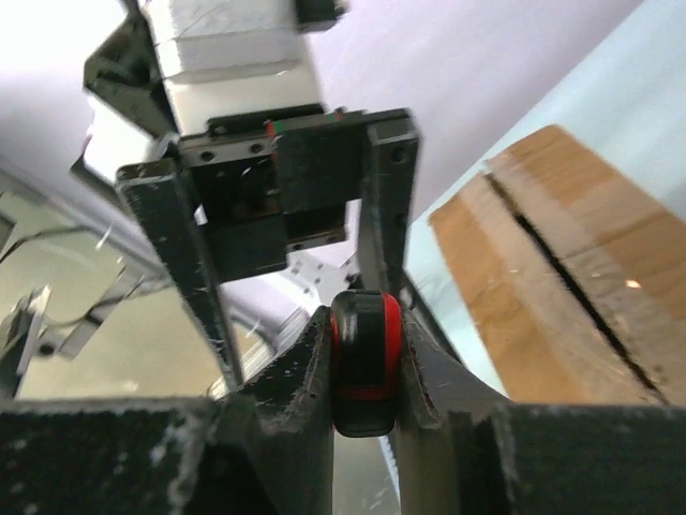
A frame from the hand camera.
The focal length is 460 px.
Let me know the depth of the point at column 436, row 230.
~41.5 cm
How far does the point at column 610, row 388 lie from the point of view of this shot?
~21.2 cm
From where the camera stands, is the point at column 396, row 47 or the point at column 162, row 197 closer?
the point at column 162, row 197
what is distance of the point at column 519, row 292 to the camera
~29.5 cm
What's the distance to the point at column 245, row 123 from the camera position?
~19.0 cm
